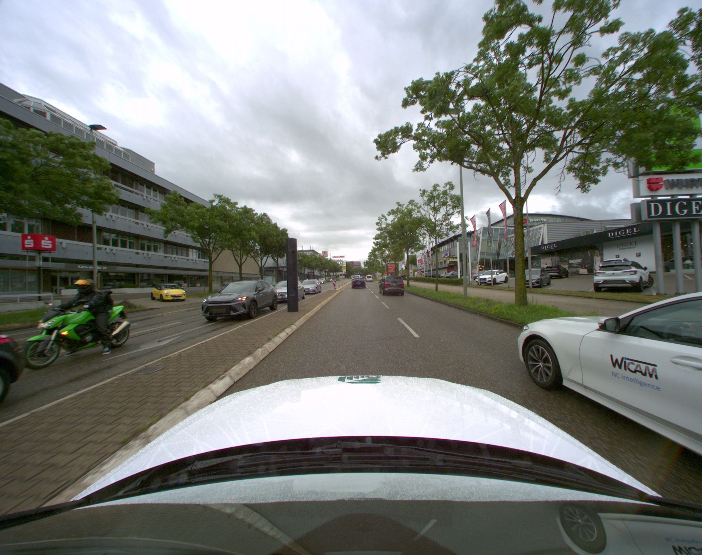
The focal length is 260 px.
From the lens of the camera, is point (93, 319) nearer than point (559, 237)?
Yes

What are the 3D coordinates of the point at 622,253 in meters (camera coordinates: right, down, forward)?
(26.42, -2.22, 26.05)

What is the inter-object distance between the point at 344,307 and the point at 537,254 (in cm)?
3708

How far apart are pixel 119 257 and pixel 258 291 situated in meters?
31.8

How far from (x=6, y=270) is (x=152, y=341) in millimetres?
29284

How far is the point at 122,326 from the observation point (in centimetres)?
626

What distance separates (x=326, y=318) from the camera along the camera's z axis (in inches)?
383

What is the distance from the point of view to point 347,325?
822cm

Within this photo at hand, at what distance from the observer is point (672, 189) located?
11151 millimetres

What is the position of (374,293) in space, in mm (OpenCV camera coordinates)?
(1661, 1592, 24109)

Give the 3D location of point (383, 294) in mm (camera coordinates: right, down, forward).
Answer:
(2326, 1574, 22599)

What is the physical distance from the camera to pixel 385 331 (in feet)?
24.1

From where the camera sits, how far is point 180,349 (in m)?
5.77

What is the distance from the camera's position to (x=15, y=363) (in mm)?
3363

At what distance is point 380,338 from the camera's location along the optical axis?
254 inches

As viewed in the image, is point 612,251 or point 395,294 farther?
point 612,251

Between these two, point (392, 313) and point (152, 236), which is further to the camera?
point (152, 236)

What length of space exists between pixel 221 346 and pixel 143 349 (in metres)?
2.07

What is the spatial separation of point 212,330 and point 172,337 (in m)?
1.29

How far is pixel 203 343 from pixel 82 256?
3333cm

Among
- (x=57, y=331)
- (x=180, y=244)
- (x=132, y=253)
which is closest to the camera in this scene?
(x=57, y=331)

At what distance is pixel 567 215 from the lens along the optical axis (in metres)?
70.6

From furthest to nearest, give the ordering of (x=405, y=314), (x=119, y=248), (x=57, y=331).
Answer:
(x=119, y=248)
(x=405, y=314)
(x=57, y=331)
